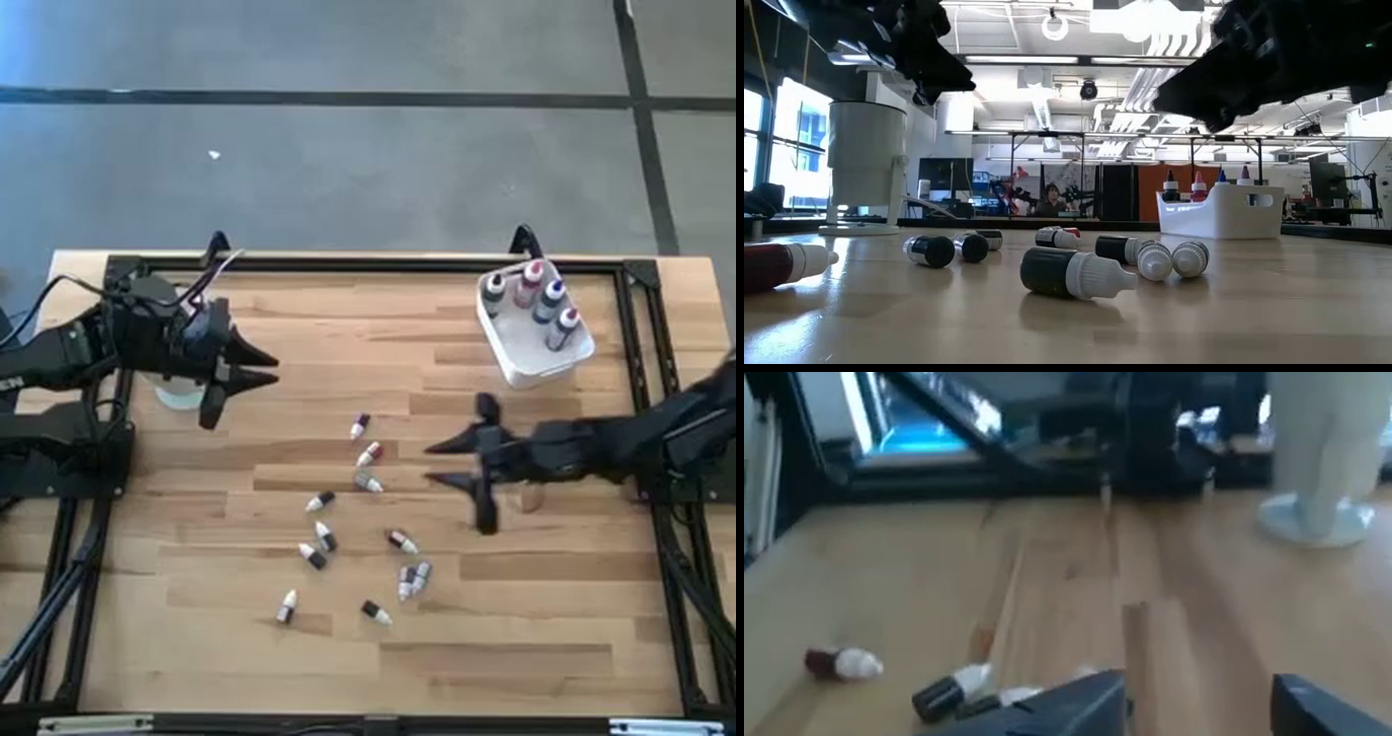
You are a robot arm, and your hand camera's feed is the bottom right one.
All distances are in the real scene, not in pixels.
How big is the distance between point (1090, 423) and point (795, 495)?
0.344m

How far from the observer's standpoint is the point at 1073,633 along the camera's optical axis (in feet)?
1.318

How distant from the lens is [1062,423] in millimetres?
754

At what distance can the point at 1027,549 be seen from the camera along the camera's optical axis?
52.5 centimetres

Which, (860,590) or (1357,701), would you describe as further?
(860,590)

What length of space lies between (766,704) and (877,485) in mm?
325

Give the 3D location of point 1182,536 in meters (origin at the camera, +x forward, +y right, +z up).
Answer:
(0.524, 0.105, 0.015)

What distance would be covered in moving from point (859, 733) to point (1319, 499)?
38.4 cm

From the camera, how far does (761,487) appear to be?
0.577 meters

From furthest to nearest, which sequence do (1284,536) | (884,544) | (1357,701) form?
(884,544), (1284,536), (1357,701)

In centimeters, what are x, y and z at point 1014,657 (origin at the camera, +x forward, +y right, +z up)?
(38.3, -3.4, -6.8)

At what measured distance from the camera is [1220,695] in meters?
0.330

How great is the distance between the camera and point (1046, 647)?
0.390 meters

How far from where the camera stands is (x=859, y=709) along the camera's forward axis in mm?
351

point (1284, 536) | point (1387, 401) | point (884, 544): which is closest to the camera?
point (1387, 401)

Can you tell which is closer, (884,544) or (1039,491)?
(884,544)

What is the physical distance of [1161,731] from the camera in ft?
1.012

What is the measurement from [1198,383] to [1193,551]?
19.1 cm

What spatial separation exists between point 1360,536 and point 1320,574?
0.231ft

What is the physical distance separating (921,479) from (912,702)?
13.77 inches

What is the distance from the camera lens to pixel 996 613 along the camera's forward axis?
435mm

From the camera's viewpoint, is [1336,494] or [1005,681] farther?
[1336,494]

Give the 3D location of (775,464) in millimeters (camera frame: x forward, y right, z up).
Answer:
(591, -270, 83)
